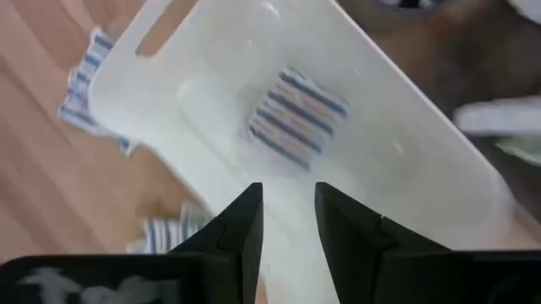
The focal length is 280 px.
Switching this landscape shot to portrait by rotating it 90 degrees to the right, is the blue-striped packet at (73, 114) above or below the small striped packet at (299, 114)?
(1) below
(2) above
(2) above
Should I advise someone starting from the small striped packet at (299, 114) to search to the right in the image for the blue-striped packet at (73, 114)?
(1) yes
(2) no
(2) no
